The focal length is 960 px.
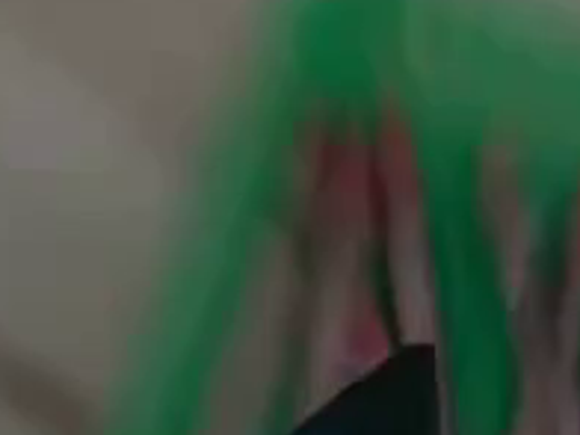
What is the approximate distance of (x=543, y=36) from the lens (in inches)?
6.85

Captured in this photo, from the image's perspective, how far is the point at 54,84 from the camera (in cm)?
17.3

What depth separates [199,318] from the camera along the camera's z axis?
6.96 inches

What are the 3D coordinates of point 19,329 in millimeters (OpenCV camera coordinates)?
(-45, 19, 176)

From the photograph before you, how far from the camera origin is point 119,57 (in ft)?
0.567

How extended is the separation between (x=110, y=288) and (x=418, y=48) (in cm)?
6.8

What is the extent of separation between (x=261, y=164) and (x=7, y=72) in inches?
1.73

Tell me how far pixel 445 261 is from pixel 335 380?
0.096 ft

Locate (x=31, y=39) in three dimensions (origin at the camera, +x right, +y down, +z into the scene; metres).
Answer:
(-0.042, -0.030, 0.172)

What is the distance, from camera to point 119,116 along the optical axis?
17.4cm

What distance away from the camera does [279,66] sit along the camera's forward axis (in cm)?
17.3

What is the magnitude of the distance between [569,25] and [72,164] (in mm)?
92

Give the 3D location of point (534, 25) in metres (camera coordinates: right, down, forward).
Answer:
(0.045, -0.036, 0.174)

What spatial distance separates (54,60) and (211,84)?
26mm

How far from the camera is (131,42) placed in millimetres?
173

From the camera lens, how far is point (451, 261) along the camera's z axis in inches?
6.97

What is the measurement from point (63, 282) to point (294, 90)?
0.169ft

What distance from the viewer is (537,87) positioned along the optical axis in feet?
0.573
